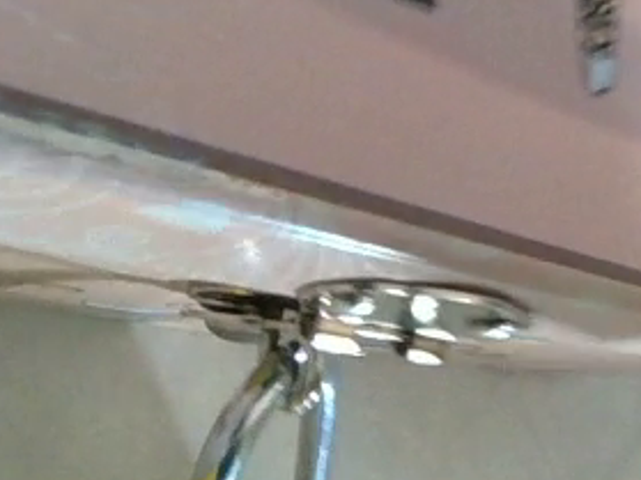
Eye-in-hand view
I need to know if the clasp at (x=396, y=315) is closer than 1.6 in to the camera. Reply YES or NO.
NO

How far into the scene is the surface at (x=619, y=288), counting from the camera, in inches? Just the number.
3.1

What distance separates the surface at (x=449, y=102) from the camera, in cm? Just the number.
6.8

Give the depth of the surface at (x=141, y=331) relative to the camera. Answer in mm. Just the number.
143

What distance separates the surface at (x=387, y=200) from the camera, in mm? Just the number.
63

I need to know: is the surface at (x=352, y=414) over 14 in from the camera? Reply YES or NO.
NO

